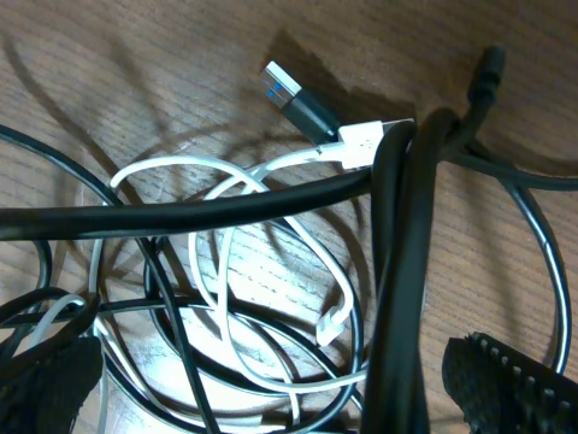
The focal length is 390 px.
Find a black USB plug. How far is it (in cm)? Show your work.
Location: (317, 122)
Edges: (263, 71), (336, 140)
Size in the image = √((336 - 263)² + (140 - 71)²) = 100 px
Real size ≈ 3.4 cm
Depth = focal length · real size / size in the image = 390 · 3.4 / 100 = 13.3 cm
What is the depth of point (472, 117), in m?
0.125
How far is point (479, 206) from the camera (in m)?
0.141
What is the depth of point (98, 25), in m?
0.132
